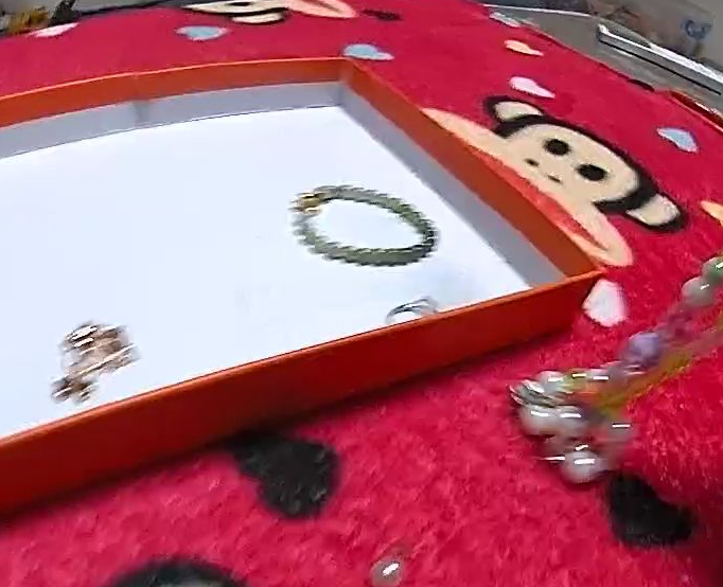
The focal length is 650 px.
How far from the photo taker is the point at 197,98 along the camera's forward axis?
309mm

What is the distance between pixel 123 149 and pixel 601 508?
0.809 ft

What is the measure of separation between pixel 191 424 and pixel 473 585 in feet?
0.281

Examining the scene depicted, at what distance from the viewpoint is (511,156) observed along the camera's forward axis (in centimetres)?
35.8

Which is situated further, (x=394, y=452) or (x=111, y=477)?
(x=394, y=452)

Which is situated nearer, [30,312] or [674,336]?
[674,336]

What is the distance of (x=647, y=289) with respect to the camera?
11.34 inches

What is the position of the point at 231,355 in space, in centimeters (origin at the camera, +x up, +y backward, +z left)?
(-1.9, -20.1, 4.1)

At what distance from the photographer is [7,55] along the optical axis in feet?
1.227

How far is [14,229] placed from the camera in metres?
0.230

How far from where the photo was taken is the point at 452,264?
264 millimetres

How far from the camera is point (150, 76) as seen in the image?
0.291 metres

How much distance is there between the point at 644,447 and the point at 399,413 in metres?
0.090

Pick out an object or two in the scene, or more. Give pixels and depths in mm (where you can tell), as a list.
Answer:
- orange tray (134,448): 156 mm
- mixed bead bracelet (611,385)

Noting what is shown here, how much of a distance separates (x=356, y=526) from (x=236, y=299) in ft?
0.303

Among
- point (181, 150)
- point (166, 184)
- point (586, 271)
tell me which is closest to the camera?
point (586, 271)

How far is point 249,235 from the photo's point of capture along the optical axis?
0.250m

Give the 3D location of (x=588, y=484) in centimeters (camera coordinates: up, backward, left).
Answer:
(-5.8, -19.2, -7.3)
